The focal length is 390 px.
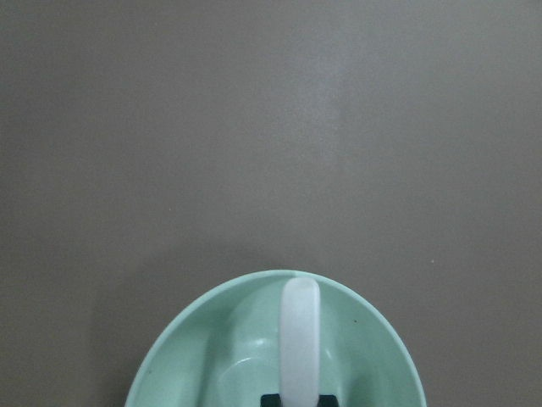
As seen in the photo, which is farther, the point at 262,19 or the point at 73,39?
the point at 262,19

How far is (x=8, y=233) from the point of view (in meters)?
0.199

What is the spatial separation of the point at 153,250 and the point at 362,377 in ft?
0.430

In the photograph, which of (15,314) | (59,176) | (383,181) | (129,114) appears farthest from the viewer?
(383,181)

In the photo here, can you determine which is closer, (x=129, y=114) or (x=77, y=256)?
(x=77, y=256)

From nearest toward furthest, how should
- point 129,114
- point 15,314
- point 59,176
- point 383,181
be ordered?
point 15,314, point 59,176, point 129,114, point 383,181

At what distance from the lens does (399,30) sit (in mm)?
337

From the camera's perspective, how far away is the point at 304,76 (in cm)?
29.0

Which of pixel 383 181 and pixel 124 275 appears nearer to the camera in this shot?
pixel 124 275

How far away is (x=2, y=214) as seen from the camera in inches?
7.92

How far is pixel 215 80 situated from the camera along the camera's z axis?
265mm

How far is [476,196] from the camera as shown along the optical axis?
1.004 feet

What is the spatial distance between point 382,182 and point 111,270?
187 millimetres

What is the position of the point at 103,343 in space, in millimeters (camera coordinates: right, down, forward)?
(-84, 69, 198)

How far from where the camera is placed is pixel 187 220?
0.230m

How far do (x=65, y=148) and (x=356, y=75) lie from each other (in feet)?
0.695

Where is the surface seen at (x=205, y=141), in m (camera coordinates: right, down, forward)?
(-0.042, -0.041, 0.249)

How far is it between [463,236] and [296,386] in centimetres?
19.8

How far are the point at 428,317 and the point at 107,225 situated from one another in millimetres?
208

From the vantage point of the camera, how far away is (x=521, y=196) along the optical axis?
12.64 inches

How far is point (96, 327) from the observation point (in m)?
0.199

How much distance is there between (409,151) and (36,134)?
0.815ft

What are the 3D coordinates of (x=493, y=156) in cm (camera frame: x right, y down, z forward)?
(18.3, -4.1, 32.5)
